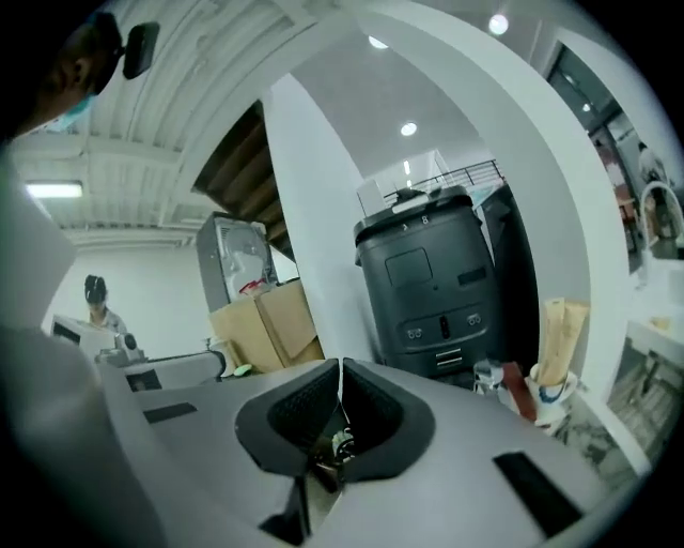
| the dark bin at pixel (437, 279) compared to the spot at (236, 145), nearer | the dark bin at pixel (437, 279) |
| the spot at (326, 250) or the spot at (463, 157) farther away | the spot at (463, 157) |
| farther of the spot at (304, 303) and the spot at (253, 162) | the spot at (253, 162) |
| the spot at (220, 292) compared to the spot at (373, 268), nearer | the spot at (373, 268) |
